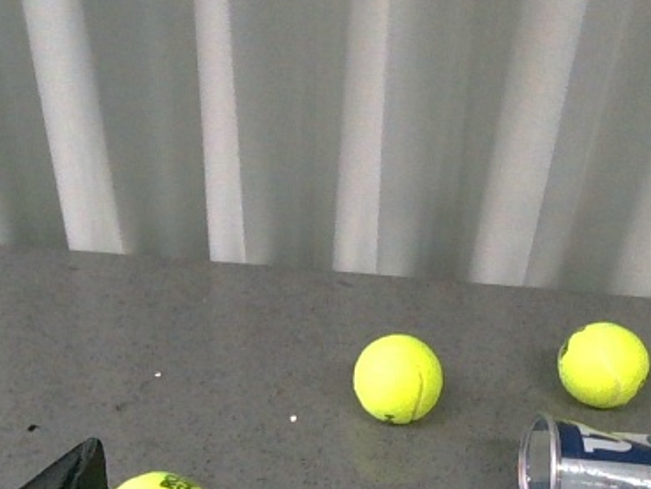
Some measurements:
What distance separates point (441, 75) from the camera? Depth: 67.3 centimetres.
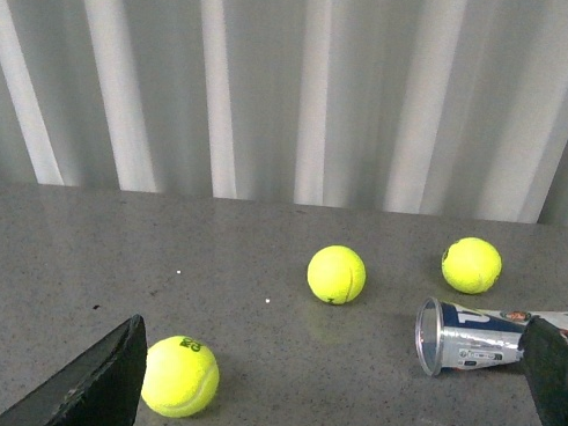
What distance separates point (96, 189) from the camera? Depth: 76.1 centimetres.
